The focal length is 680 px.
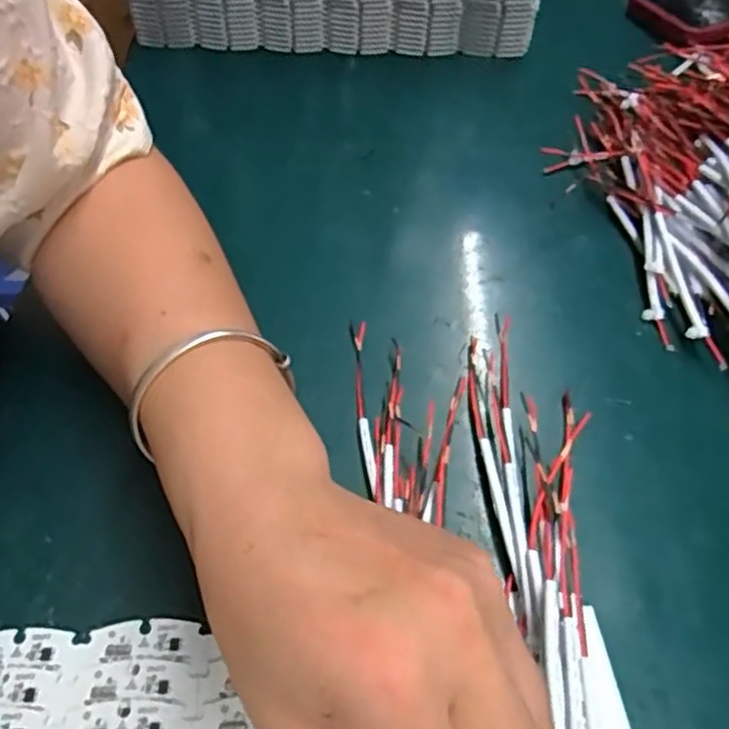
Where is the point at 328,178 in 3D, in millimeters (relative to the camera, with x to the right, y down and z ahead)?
(-24, -120, 436)

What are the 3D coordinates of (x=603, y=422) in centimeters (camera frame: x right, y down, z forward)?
(10.9, 2.7, 32.4)

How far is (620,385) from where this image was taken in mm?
337

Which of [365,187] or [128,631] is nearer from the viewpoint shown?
[128,631]

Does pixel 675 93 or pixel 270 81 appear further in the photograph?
pixel 270 81

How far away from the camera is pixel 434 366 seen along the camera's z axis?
0.339 metres

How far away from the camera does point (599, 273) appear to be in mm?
380

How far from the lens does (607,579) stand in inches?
11.11

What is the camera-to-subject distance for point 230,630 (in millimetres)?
192

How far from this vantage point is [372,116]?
46.2 cm

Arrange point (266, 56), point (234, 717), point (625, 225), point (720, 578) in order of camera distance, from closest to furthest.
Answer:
point (234, 717)
point (720, 578)
point (625, 225)
point (266, 56)

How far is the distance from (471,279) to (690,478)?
146mm

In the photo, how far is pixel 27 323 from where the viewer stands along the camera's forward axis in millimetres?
332

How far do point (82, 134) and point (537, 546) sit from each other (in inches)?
9.65

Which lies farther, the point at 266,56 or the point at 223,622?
the point at 266,56

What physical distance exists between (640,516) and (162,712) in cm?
20.7

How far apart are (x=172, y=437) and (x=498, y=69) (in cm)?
40.0

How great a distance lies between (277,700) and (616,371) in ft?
0.771

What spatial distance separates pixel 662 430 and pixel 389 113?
272 millimetres

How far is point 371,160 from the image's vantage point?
0.441 m

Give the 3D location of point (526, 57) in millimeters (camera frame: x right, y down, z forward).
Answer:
(118, -227, 513)

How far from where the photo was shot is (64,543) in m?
0.285

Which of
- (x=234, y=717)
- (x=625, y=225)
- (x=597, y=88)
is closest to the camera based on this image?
(x=234, y=717)
